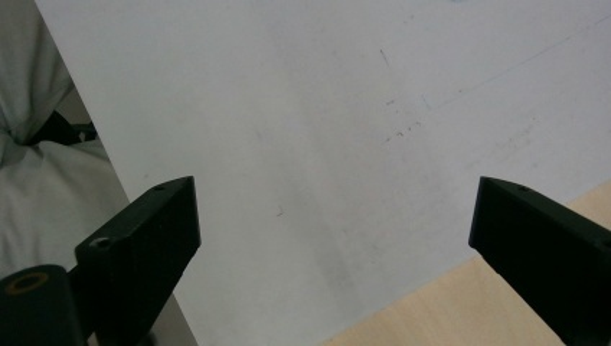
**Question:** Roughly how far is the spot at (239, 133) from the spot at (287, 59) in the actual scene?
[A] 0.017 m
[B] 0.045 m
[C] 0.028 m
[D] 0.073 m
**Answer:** [D] 0.073 m

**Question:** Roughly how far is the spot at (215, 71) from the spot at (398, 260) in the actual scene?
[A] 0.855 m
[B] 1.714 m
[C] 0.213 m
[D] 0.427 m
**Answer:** [C] 0.213 m

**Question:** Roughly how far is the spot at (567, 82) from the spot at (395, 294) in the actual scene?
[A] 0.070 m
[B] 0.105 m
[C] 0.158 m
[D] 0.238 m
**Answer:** [D] 0.238 m

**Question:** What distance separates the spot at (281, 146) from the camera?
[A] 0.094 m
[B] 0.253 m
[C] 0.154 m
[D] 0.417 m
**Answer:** [B] 0.253 m

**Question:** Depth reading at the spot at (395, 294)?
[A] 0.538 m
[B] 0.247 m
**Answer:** [B] 0.247 m

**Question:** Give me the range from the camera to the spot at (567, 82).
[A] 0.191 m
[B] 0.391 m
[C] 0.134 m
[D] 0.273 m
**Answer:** [D] 0.273 m

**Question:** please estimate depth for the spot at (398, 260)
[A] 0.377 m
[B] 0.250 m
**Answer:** [B] 0.250 m

